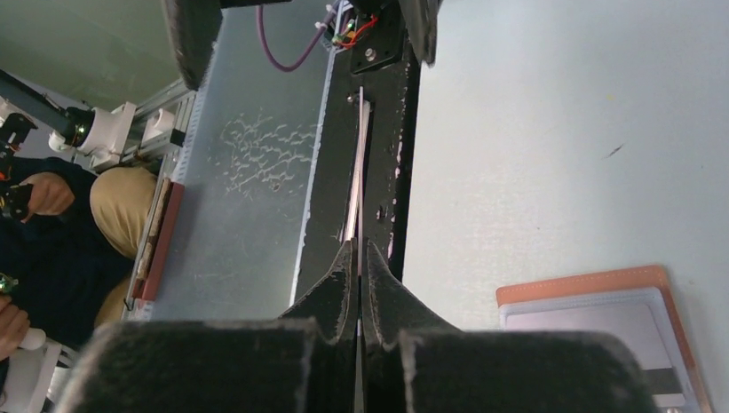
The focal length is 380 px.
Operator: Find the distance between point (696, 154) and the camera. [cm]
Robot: 23.8 centimeters.
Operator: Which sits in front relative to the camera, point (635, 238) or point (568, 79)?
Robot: Point (635, 238).
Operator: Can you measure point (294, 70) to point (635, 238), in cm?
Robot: 46.5 centimeters.
